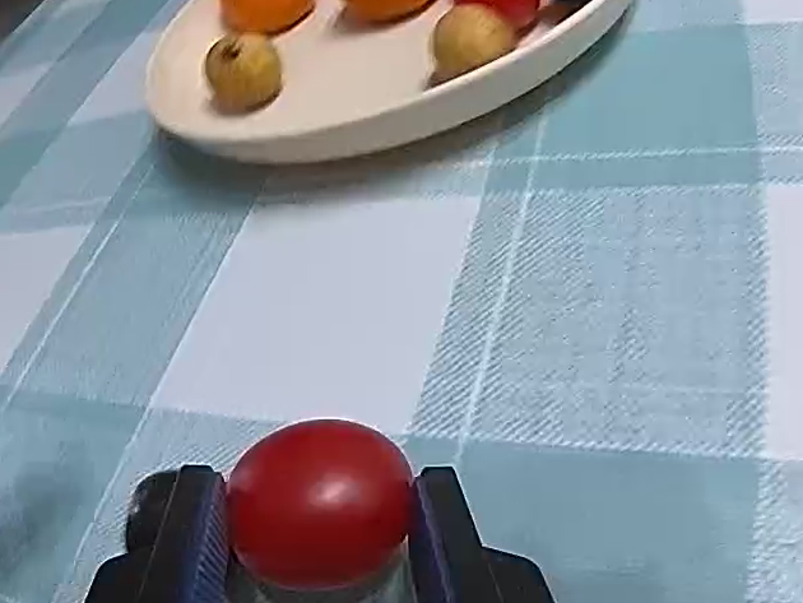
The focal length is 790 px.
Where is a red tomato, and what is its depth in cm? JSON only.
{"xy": [324, 494], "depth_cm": 11.6}
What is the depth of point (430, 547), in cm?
10.2
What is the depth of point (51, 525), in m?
0.192
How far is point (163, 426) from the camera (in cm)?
19.9
